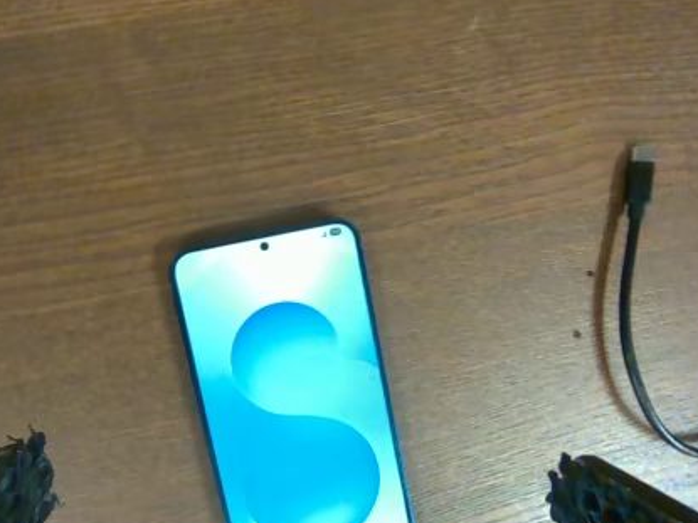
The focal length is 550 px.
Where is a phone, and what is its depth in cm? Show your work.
Position in the image: (273, 301)
Opposite edges: (208, 436), (389, 399)
Apparent size = √((389 - 208)² + (436 - 399)²) = 185 px
True size ≈ 7.6 cm
Depth = focal length · true size / apparent size = 550 · 7.6 / 185 = 22.6 cm
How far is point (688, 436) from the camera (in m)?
0.259
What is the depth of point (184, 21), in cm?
21.5
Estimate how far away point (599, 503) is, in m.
0.085
